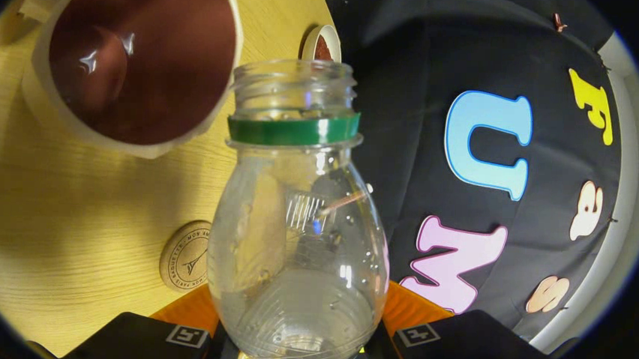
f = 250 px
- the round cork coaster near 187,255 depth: 258 mm
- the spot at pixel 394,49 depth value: 652 mm
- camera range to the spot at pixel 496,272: 543 mm
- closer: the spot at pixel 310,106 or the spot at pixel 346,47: the spot at pixel 310,106
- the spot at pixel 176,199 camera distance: 245 mm
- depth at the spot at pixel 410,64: 637 mm
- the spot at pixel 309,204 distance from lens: 74 mm
